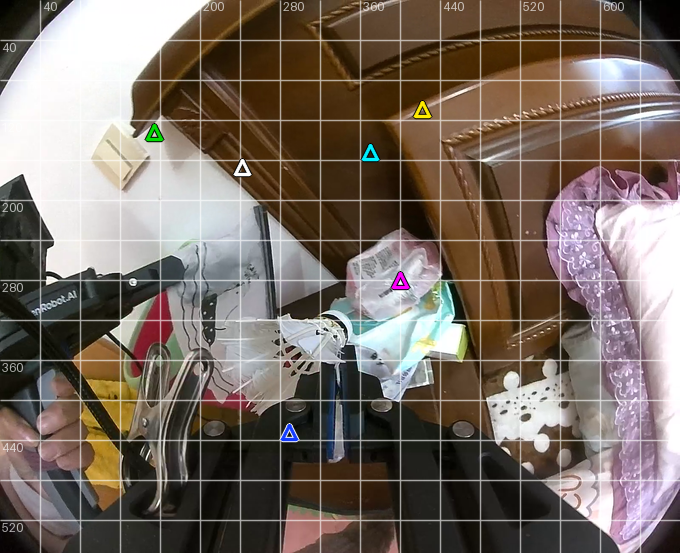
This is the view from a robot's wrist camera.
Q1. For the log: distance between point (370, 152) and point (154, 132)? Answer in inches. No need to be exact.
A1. 11 inches

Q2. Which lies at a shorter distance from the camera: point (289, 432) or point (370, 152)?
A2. point (289, 432)

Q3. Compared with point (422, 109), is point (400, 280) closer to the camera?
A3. no

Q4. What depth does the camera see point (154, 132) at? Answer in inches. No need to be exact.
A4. 9 inches

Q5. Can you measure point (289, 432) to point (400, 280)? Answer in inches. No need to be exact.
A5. 9 inches

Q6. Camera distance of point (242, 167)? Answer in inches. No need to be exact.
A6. 10 inches

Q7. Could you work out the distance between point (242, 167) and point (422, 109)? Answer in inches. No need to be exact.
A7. 8 inches

